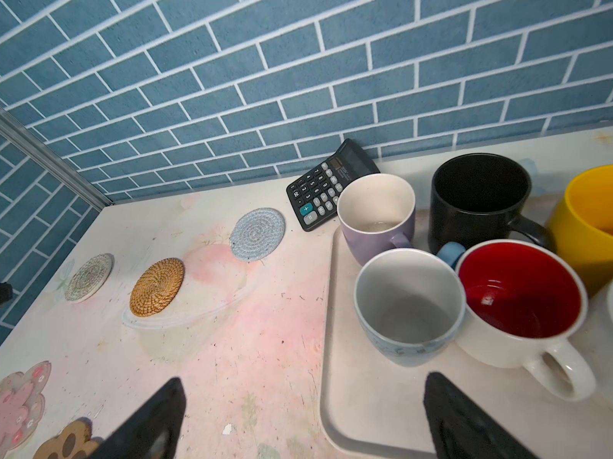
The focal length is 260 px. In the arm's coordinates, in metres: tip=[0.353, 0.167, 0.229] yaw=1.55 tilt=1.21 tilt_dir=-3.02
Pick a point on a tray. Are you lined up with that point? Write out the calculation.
Tray: at (373, 413)
Spot straight below the gripper: (374, 444)
Offset right in the picture ~ 0.004 m
Offset up in the picture ~ 0.023 m
Picture right, in the arm's axes = (cos(yaw), sin(yaw)) = (cos(1.55), sin(1.55)) = (0.021, 1.000)
Picture up, in the arm's axes = (-sin(yaw), cos(yaw)) = (-1.000, 0.021)
Move = offset right * picture right + offset up * picture up = 0.004 * (0.021, 1.000) + 0.023 * (-1.000, 0.021) = (-0.023, 0.004) m
Target = tip + move = (0.353, 0.167) + (-0.023, 0.004) = (0.330, 0.171) m
Distance to move = sqrt((-0.023)**2 + 0.004**2) = 0.023 m
Lined up (within 0.02 m)? 0.023 >= 0.02, so no
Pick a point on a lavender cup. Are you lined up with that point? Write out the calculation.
Lavender cup: at (376, 207)
Spot straight below the gripper: (374, 444)
Offset right in the picture ~ 0.054 m
Offset up in the picture ~ 0.240 m
Picture right, in the arm's axes = (cos(yaw), sin(yaw)) = (cos(1.55), sin(1.55)) = (0.021, 1.000)
Picture up, in the arm's axes = (-sin(yaw), cos(yaw)) = (-1.000, 0.021)
Move = offset right * picture right + offset up * picture up = 0.054 * (0.021, 1.000) + 0.240 * (-1.000, 0.021) = (-0.239, 0.059) m
Target = tip + move = (0.353, 0.167) + (-0.239, 0.059) = (0.114, 0.226) m
Distance to move = sqrt((-0.239)**2 + 0.059**2) = 0.246 m
Lined up (within 0.02 m)? 0.246 >= 0.02, so no
